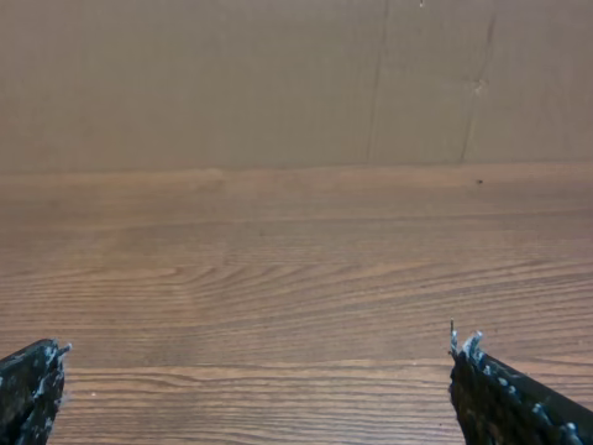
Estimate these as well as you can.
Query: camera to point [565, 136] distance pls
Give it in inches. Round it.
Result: Approx. 25 inches.
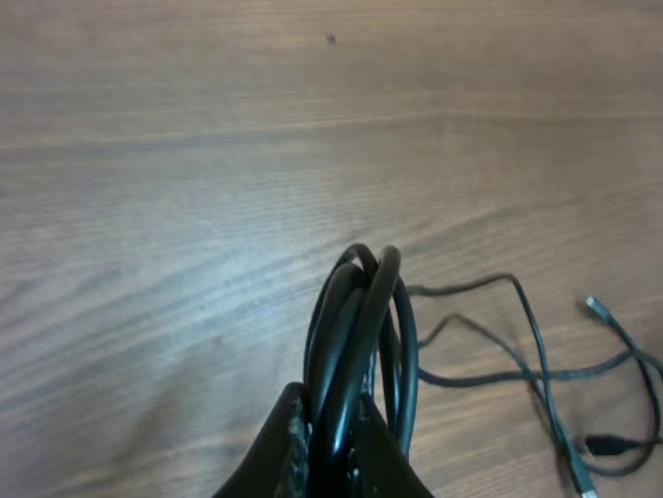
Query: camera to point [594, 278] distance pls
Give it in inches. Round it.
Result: Approx. 17 inches.
